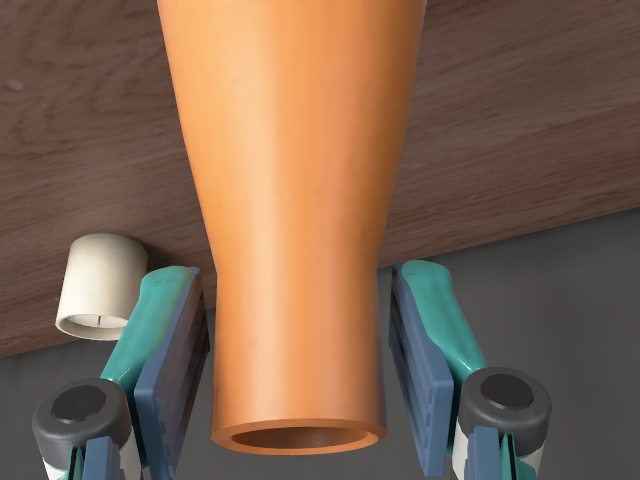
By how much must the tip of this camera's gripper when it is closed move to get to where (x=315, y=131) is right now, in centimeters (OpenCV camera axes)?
(0.4, -4.6, -1.1)

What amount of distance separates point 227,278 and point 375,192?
0.123 feet

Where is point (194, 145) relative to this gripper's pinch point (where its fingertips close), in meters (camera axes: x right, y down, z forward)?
(-0.024, -0.045, 0.003)

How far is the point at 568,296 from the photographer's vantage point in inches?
22.06

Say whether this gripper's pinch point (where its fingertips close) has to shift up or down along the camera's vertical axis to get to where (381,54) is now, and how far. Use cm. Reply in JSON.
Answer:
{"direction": "up", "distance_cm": 6.6}

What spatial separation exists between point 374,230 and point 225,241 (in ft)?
0.107

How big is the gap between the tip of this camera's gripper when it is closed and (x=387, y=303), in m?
0.522

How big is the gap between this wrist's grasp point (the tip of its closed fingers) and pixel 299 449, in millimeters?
24

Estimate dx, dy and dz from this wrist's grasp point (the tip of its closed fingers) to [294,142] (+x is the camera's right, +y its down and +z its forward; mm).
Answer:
(0, -43, -12)

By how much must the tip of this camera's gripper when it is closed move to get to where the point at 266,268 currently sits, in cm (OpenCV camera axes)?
(-0.6, -1.7, -1.9)

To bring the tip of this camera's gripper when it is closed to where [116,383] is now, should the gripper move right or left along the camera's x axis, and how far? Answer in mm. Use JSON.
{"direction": "left", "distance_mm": 31}

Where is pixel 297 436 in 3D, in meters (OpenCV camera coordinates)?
(-0.005, 0.044, 0.130)

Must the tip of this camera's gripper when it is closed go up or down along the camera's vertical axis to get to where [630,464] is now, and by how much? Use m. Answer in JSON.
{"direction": "down", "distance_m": 0.163}

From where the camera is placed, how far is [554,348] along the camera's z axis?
0.547 m

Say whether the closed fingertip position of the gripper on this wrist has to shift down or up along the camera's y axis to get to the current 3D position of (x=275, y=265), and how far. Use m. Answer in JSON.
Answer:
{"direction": "up", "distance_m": 0.018}

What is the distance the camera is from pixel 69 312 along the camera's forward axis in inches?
20.90

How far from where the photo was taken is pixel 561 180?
1.671 feet

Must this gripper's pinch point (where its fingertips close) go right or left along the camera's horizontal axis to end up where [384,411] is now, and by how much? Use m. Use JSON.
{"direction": "right", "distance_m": 0.018}

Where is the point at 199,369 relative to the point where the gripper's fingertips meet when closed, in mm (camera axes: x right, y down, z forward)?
(-23, 8, 2)

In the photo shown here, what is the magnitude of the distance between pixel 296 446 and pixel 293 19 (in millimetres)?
94
